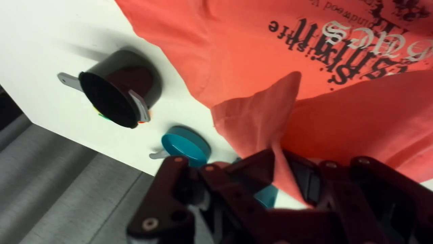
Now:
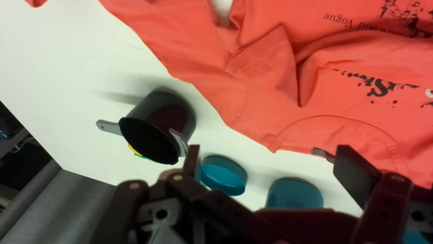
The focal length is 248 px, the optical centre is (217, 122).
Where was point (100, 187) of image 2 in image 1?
[72, 146]
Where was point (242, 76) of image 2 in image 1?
[207, 45]
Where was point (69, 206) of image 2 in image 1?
[37, 160]
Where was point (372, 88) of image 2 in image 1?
[333, 75]
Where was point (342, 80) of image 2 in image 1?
[305, 62]
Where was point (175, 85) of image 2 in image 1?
[141, 46]
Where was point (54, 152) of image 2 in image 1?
[22, 103]
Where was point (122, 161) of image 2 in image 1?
[90, 121]
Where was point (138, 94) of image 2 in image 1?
[104, 51]
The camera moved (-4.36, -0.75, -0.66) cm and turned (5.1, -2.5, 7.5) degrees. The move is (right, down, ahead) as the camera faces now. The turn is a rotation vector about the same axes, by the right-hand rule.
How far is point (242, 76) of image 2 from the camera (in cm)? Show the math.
Same point in image 1: (207, 45)
Lens distortion: small
Corrected for the turn = (207, 45) rotated by (-5.1, 2.5, -7.5) degrees = (210, 70)
Shift in x = 210 - 242 = -32 px
Pixels from centre = 210 - 217 = -7 px
Depth = (focal length × move right - pixels from centre × move ahead) / shift = (248 × (-4.36) - (-7) × (-0.66)) / (-32) = (-1081.28 - 4.62) / (-32) = -1085.9 / (-32) = 33.9 cm
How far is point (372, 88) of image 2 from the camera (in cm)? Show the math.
Same point in image 1: (333, 75)
Lens distortion: small
Corrected for the turn = (333, 75) rotated by (-5.1, 2.5, -7.5) degrees = (339, 81)
Shift in x = 339 - 372 = -33 px
Pixels from centre = 339 - 217 = 122 px
Depth = (focal length × move right - pixels from centre × move ahead) / shift = (248 × (-4.36) - 122 × (-0.66)) / (-33) = (-1081.28 - (-80.52)) / (-33) = -1000.76 / (-33) = 30.3 cm
